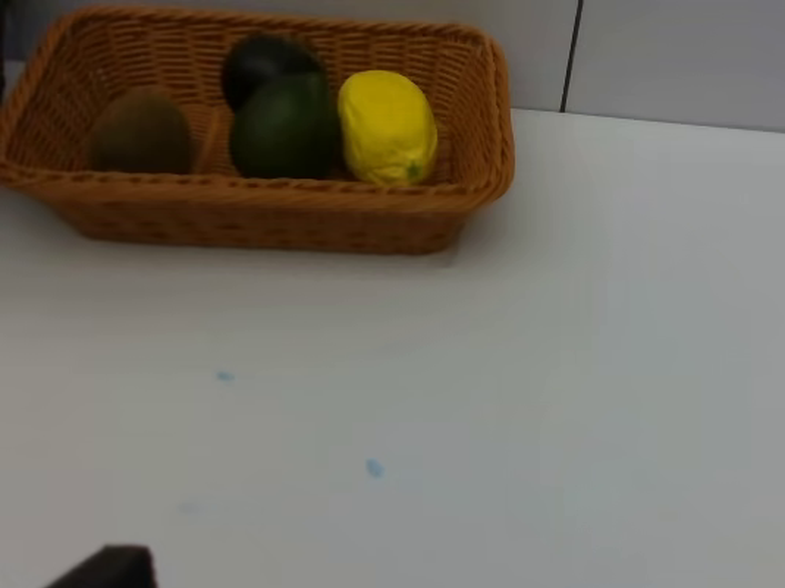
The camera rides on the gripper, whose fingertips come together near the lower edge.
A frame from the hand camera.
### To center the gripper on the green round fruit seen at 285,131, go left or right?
Left.

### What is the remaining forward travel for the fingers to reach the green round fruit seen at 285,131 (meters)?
0.436m.

